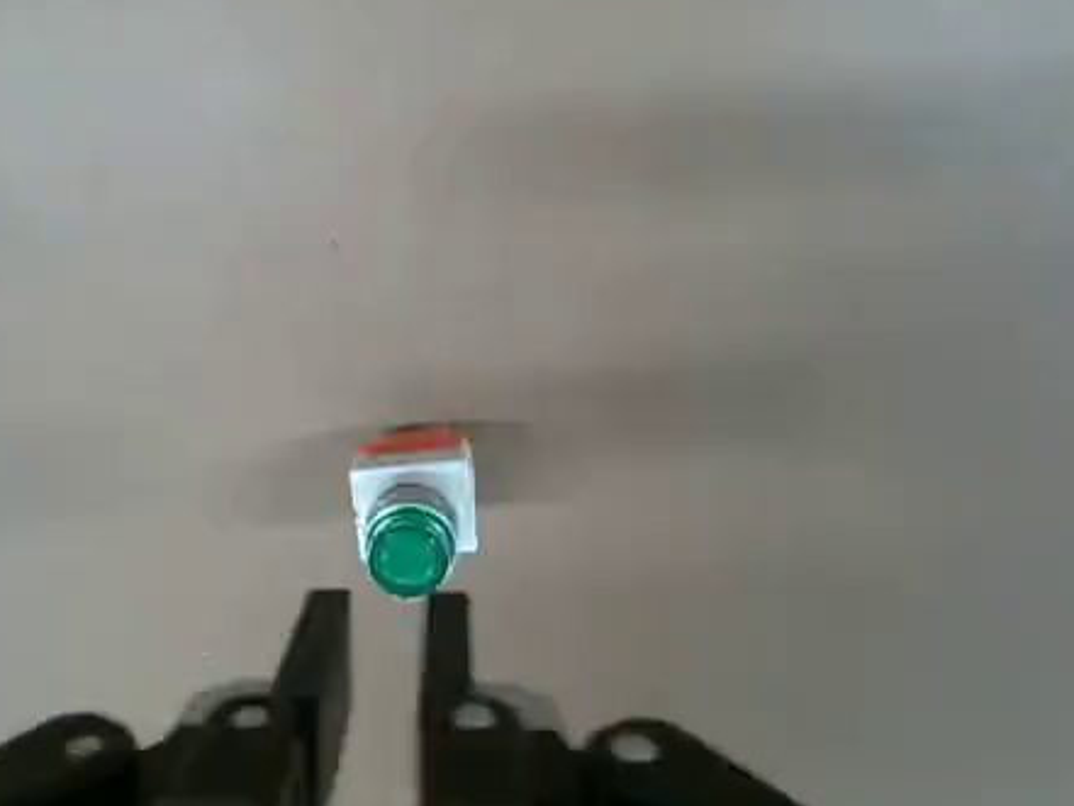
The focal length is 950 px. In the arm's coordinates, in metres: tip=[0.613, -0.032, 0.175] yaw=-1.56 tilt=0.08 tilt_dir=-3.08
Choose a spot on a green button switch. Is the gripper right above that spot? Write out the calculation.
Green button switch: at (412, 512)
Where the gripper would land: (422, 379)
Gap right in the image ~ -0.001 m
Gap up in the image ~ -0.021 m
Image right, in the arm's axes = (cos(yaw), sin(yaw)) = (cos(-1.56), sin(-1.56)) = (0.011, -1.000)
Image up, in the arm's axes = (-sin(yaw), cos(yaw)) = (1.000, 0.011)
Move = gap right * image right + gap up * image up = -0.001 * (0.011, -1.000) + (-0.021) * (1.000, 0.011) = (-0.021, 0.001) m
New position = tip + move = (0.613, -0.032) + (-0.021, 0.001) = (0.592, -0.031) m
Distance to move = sqrt((-0.021)**2 + 0.001**2) = 0.021 m
Lined up (within 0.02 m)? 0.021 >= 0.02, so no
